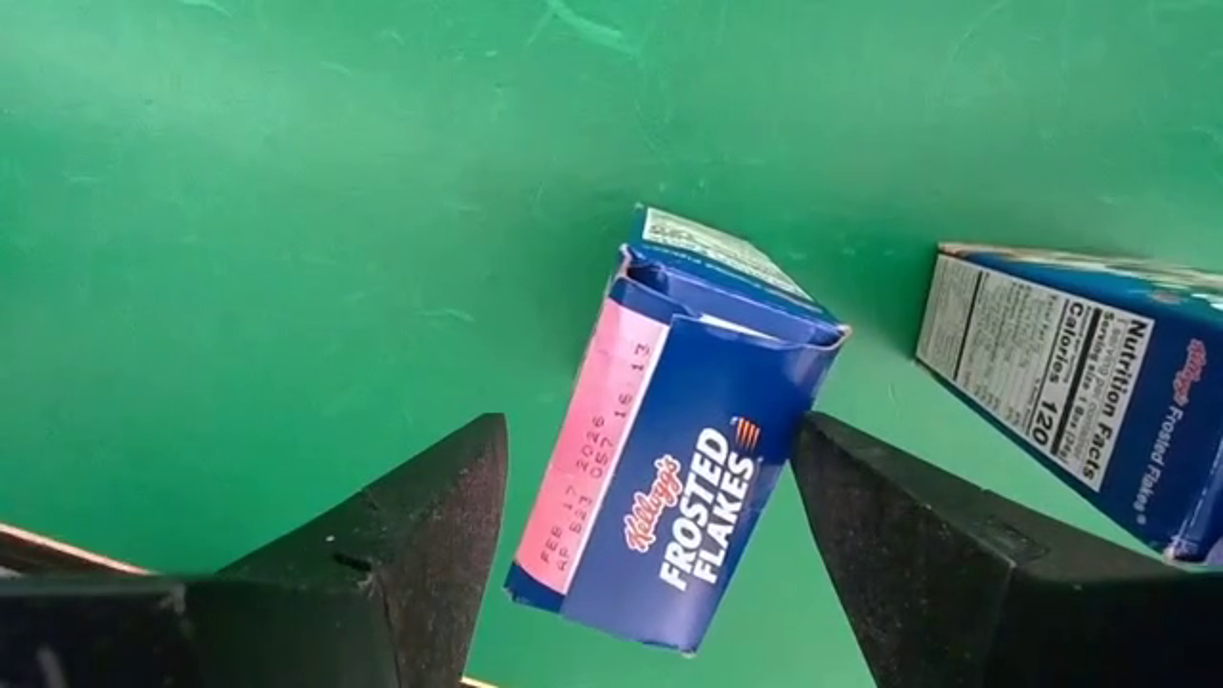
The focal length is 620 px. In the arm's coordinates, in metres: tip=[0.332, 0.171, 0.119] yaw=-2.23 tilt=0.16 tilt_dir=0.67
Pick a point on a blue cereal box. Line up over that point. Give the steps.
Blue cereal box: at (715, 343)
Where the gripper would land: (666, 446)
Offset right in the image ≈ 0.008 m
Offset up in the image ≈ 0.021 m
Image right, in the arm's axes = (cos(yaw), sin(yaw)) = (cos(-2.23), sin(-2.23)) = (-0.612, -0.790)
Image up, in the arm's axes = (-sin(yaw), cos(yaw)) = (0.790, -0.612)
Move = offset right * image right + offset up * image up = 0.008 * (-0.612, -0.790) + 0.021 * (0.790, -0.612) = (0.012, -0.019) m
New position = tip + move = (0.332, 0.171) + (0.012, -0.019) = (0.344, 0.152) m
Distance to move = sqrt(0.012^2 + (-0.019)^2) = 0.022 m
Lined up to begin with (within 0.02 m)? 0.022 >= 0.02, so no
